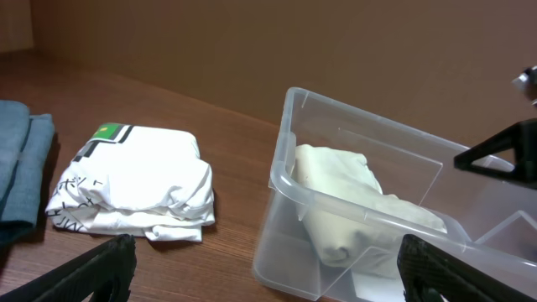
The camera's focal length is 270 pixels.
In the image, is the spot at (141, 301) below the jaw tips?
Yes.
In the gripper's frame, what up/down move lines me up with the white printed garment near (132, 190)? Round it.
It's 0.09 meters down in the gripper's frame.
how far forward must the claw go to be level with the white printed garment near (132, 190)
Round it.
0.17 meters along the approach axis.
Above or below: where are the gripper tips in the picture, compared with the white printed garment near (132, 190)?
In the picture, the gripper tips are below the white printed garment near (132, 190).
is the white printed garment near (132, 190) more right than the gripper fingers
no
